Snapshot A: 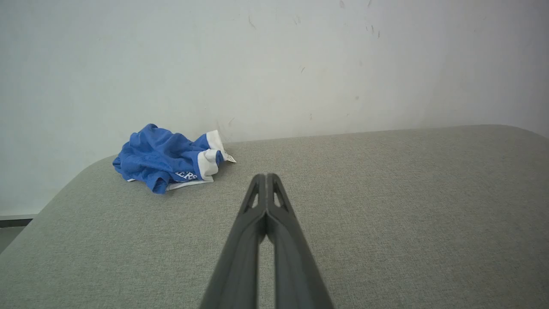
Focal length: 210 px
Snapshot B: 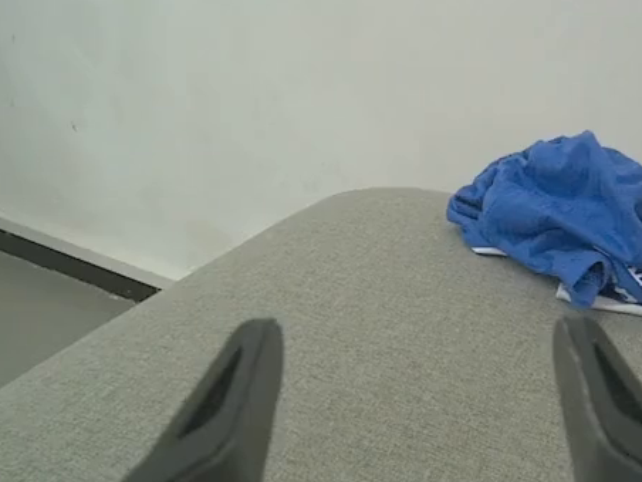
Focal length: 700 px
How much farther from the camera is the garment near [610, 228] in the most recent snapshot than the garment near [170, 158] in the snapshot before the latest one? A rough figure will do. 8cm
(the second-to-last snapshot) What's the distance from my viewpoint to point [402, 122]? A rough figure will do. 63cm
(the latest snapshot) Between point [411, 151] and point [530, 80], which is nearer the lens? point [530, 80]
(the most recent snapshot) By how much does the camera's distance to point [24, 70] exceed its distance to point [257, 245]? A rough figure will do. 59cm
